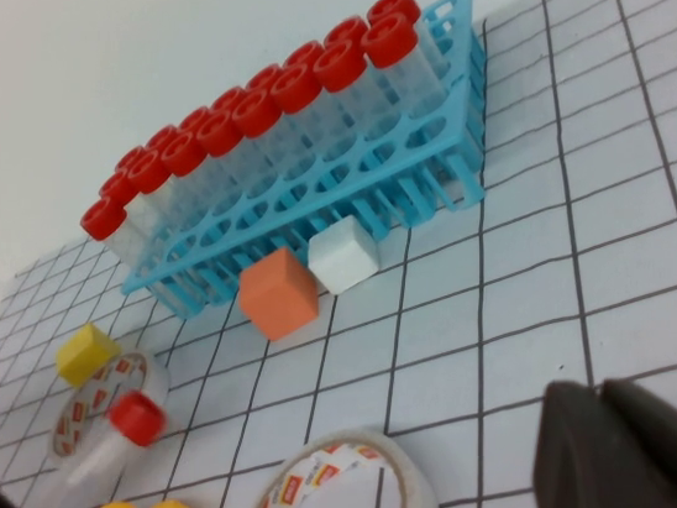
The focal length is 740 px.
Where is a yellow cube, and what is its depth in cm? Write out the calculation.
Location: (88, 350)
Endpoints: (61, 377), (106, 335)
Size in pixels = sqrt((106 - 61)^2 + (377 - 335)^2) = 62 px
True size: about 4.0 cm
Depth = focal length * true size / size in pixels = 740 * 4.0 / 62 = 47.7 cm
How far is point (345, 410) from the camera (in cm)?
36.4
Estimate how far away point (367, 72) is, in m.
0.42
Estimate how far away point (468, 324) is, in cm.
35.5
